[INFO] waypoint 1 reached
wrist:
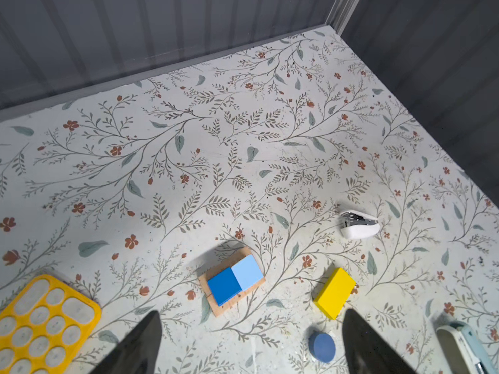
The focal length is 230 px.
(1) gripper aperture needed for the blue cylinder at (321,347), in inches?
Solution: 1.3
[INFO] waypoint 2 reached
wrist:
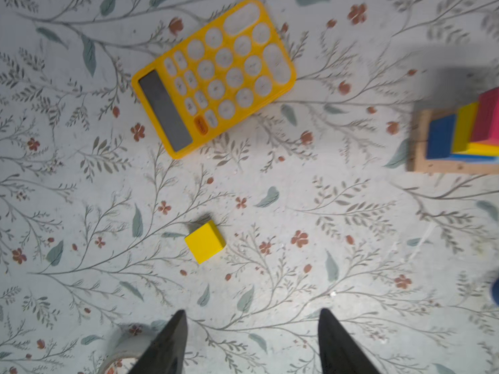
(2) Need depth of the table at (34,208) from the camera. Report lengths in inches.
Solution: 10.3
